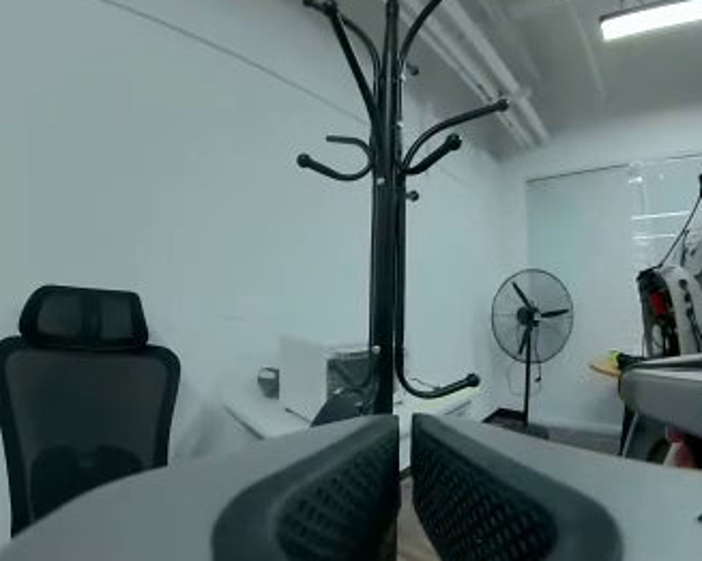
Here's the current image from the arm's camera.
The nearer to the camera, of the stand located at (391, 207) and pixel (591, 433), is the stand located at (391, 207).
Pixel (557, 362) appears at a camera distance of two hundred fifty-eight centimetres.
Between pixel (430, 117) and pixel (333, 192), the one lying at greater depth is pixel (430, 117).
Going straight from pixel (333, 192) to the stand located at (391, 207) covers one hundred twenty-four centimetres.
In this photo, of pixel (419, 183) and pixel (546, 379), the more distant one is pixel (546, 379).
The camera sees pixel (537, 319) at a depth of two hundred forty-four centimetres.
